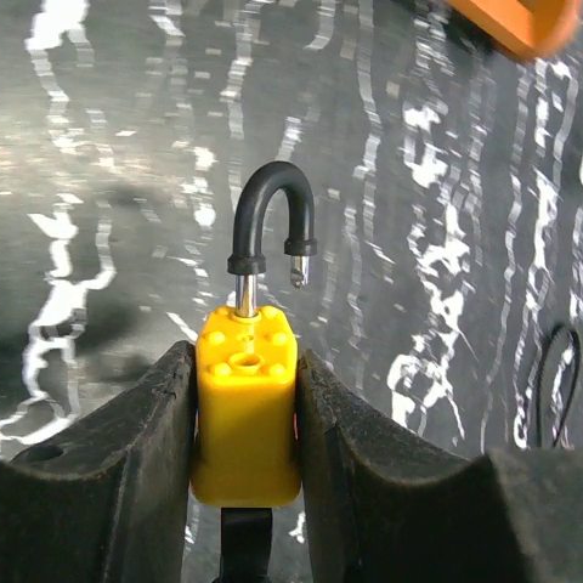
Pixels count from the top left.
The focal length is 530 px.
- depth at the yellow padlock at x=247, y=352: 12.9 cm
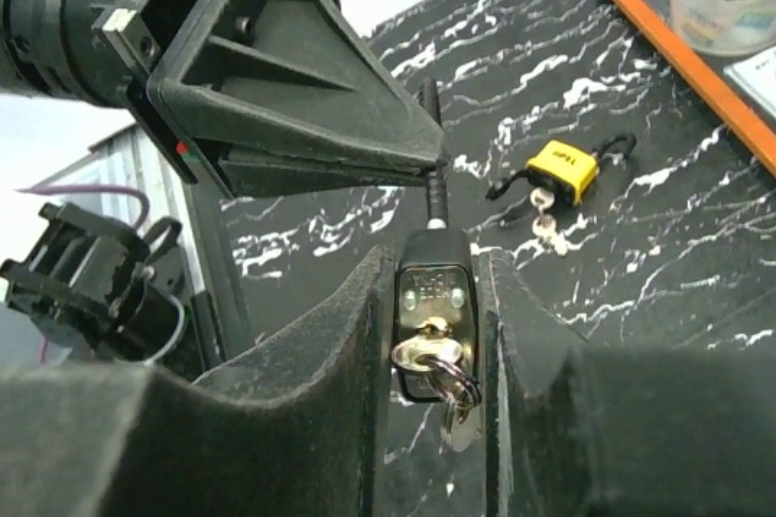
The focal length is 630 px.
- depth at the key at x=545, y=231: 49.8 cm
